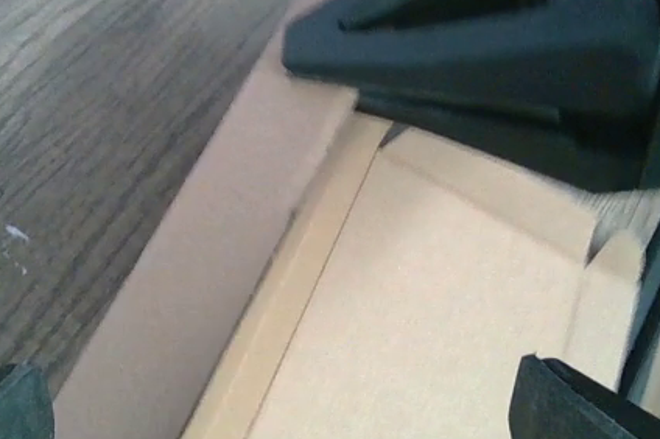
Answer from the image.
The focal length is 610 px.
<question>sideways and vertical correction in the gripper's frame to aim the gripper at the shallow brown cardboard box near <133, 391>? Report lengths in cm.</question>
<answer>Left: 3.1 centimeters / down: 2.1 centimeters</answer>
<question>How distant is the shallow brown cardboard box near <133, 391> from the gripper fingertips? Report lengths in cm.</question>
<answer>About 4.4 centimeters</answer>
